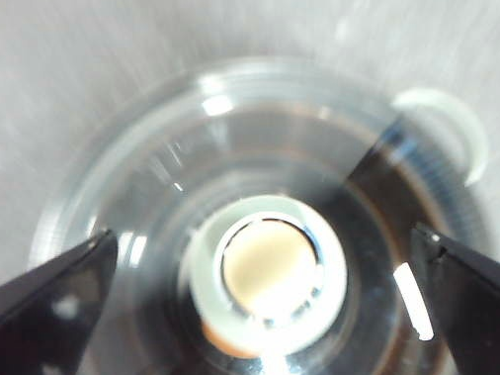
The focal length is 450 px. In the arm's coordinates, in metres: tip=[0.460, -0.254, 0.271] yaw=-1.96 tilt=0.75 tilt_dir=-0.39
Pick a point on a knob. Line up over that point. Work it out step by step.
Knob: pixel (269, 270)
Where the gripper would land: (267, 268)
Gap right in the image ≈ 0.001 m
Gap up in the image ≈ -0.001 m
Image right, in the arm's axes = (cos(yaw), sin(yaw)) = (cos(-1.96), sin(-1.96)) = (-0.379, -0.925)
Image up, in the arm's axes = (-sin(yaw), cos(yaw)) = (0.925, -0.379)
Move = gap right × image right + gap up × image up = 0.001 × (-0.379, -0.925) + (-0.001) × (0.925, -0.379) = (-0.001, -0.001) m
Goal = tip + move = (0.460, -0.254) + (-0.001, -0.001) = (0.459, -0.255) m
Length of the move = √((-0.001)² + (-0.001)²) = 0.001 m
Lined up before the move (within 0.02 m)? 0.001 < 0.02, so yes
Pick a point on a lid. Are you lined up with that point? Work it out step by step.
Lid: pixel (141, 170)
Where the gripper would land: (267, 268)
Gap right in the image ≈ -0.074 m
Gap up in the image ≈ 0.066 m
Image right, in the arm's axes = (cos(yaw), sin(yaw)) = (cos(-1.96), sin(-1.96)) = (-0.379, -0.925)
Image up, in the arm's axes = (-sin(yaw), cos(yaw)) = (0.925, -0.379)
Move = gap right × image right + gap up × image up = -0.074 × (-0.379, -0.925) + 0.066 × (0.925, -0.379) = (0.089, 0.043) m
Goal = tip + move = (0.460, -0.254) + (0.089, 0.043) = (0.549, -0.211) m
Length of the move = √(0.089² + 0.043²) = 0.099 m
Lined up (within 0.02 m)? 0.099 ≥ 0.02, so no
